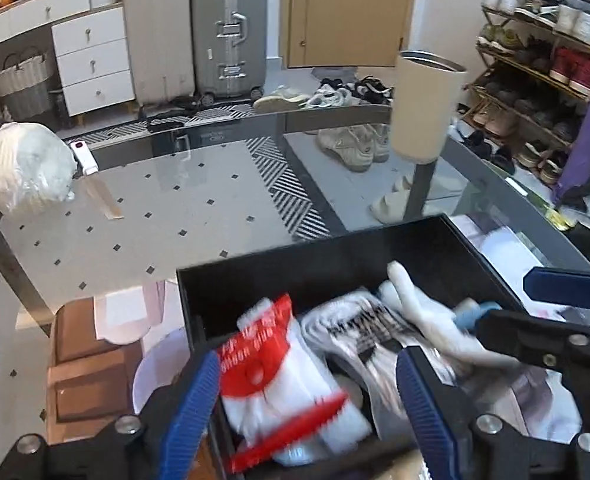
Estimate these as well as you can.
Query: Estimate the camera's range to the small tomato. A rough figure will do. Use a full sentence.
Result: The camera can't see the small tomato from here.
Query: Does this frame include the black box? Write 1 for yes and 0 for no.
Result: 1
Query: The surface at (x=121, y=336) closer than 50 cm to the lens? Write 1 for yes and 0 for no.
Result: 1
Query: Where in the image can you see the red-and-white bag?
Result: (x=283, y=385)
